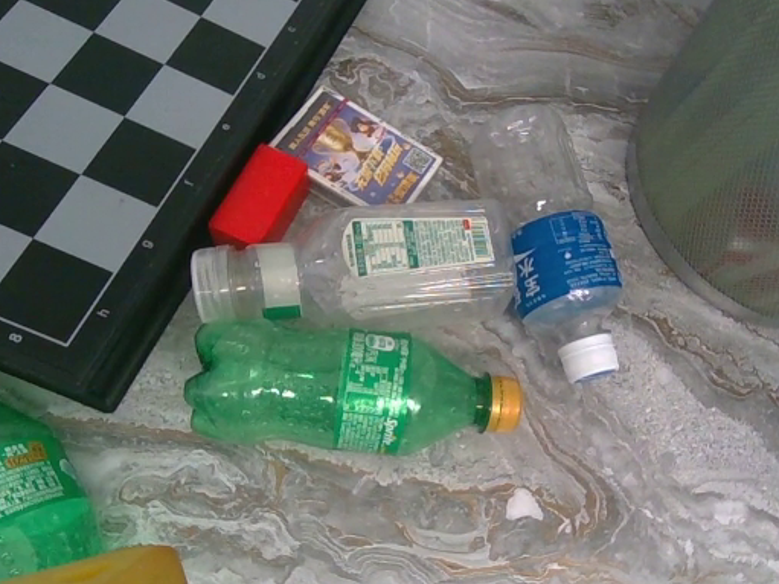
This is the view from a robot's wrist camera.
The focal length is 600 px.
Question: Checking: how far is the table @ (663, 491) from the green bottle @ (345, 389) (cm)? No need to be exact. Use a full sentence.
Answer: A straight line from the table @ (663, 491) to the green bottle @ (345, 389) would be 21 cm long.

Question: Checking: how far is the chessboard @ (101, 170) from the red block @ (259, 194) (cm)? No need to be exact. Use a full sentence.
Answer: A straight line from the chessboard @ (101, 170) to the red block @ (259, 194) would be 8 cm long.

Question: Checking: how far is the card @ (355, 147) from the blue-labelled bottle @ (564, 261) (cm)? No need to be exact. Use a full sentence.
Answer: A straight line from the card @ (355, 147) to the blue-labelled bottle @ (564, 261) would be 15 cm long.

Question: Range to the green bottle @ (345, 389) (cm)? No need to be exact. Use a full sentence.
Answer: Seen from the camera, the green bottle @ (345, 389) lies at a depth of 27 cm.

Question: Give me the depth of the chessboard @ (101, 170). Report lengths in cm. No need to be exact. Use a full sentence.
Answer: In camera coordinates, the chessboard @ (101, 170) has a depth of 30 cm.

